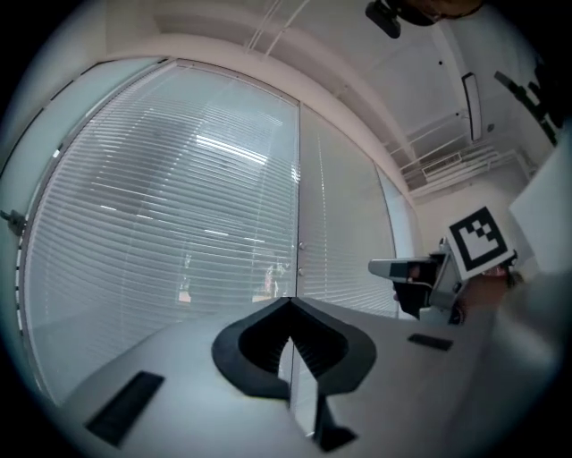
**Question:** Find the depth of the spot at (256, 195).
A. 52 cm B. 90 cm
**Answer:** A.

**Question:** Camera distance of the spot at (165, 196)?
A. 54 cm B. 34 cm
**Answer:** B.

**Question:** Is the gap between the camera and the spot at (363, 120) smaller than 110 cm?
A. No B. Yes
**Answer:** A.

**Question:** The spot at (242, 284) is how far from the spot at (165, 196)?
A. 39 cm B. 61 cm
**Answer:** A.

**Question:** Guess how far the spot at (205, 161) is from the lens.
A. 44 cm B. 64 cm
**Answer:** A.

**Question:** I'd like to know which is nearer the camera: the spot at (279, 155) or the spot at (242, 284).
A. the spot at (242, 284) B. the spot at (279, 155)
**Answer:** A.

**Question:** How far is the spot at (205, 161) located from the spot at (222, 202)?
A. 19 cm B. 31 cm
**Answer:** A.

